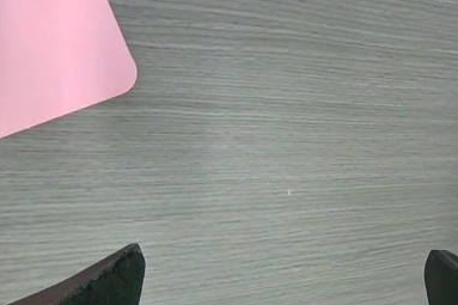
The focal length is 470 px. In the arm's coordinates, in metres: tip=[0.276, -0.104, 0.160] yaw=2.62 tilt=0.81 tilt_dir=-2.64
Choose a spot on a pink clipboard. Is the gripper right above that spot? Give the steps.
Pink clipboard: pixel (17, 52)
Going straight down, the gripper lands at: (169, 179)
Offset right in the picture: about -0.071 m
Offset up in the picture: about 0.069 m
Picture right, in the arm's axes = (cos(yaw), sin(yaw)) = (cos(2.62), sin(2.62)) = (-0.867, 0.498)
Picture up, in the arm's axes = (-sin(yaw), cos(yaw)) = (-0.498, -0.867)
Move = offset right * picture right + offset up * picture up = -0.071 * (-0.867, 0.498) + 0.069 * (-0.498, -0.867) = (0.027, -0.095) m
New position = tip + move = (0.276, -0.104) + (0.027, -0.095) = (0.303, -0.199) m
Length of the move = sqrt(0.027^2 + (-0.095)^2) = 0.099 m
Lined up (within 0.02 m)? 0.099 >= 0.02, so no
